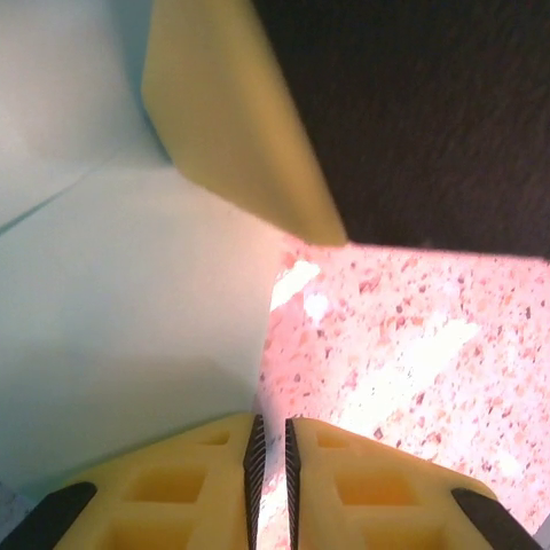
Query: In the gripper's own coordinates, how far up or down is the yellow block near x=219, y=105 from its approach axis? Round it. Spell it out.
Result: seven centimetres up
